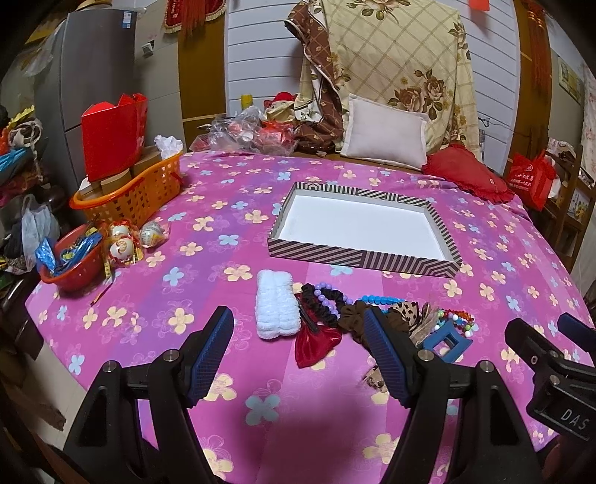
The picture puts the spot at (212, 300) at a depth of 30 centimetres.
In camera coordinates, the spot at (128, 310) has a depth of 27 centimetres.
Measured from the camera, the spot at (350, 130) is 94 centimetres away.
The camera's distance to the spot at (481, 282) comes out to 32 centimetres.
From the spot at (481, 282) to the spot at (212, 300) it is 46 centimetres.
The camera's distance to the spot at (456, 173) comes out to 70 centimetres.
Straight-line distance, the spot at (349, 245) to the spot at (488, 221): 48 centimetres.
